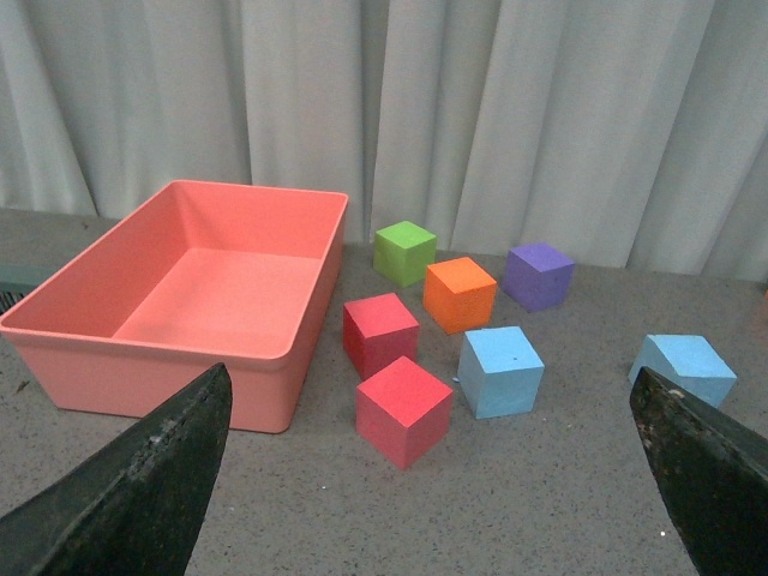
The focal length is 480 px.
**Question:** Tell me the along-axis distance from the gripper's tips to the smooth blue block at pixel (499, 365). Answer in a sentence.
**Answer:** In the gripper's forward direction, the gap from the tips to the smooth blue block at pixel (499, 365) measures 10.4 inches.

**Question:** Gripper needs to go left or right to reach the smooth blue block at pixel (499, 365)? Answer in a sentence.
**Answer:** The side of the gripper that the smooth blue block at pixel (499, 365) is on is the right.

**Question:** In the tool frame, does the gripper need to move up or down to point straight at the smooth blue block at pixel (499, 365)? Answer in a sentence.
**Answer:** In the gripper's frame, the vertical direction toward the smooth blue block at pixel (499, 365) is down.

